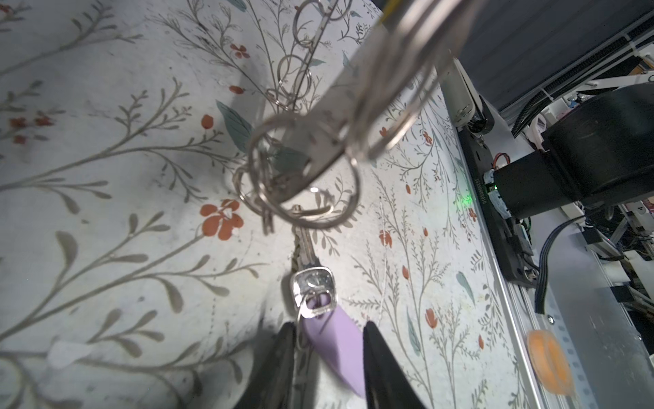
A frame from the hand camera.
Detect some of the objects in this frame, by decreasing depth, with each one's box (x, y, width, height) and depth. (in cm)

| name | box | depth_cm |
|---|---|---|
| orange round disc | [527, 330, 47, 66] | 20.6 |
| silver metal key | [290, 226, 47, 92] | 11.2 |
| purple key tag | [291, 267, 74, 131] | 10.8 |

